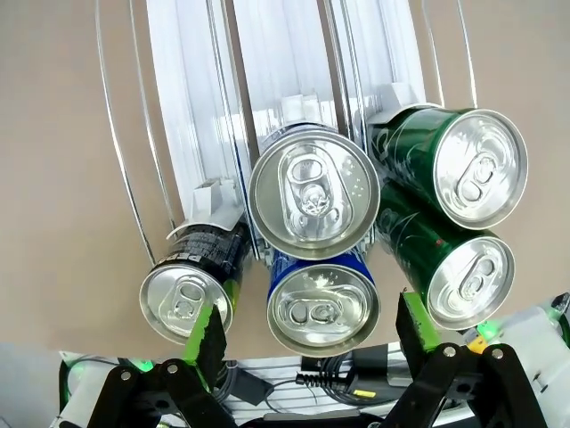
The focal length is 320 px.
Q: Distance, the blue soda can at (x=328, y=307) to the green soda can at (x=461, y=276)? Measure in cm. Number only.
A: 6.5
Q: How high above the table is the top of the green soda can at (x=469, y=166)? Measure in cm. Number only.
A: 13.8
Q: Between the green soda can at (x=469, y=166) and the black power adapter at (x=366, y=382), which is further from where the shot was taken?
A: black power adapter
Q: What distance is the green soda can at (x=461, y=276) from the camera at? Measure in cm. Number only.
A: 13.4
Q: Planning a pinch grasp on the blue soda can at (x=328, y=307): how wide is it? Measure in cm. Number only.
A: 5.1
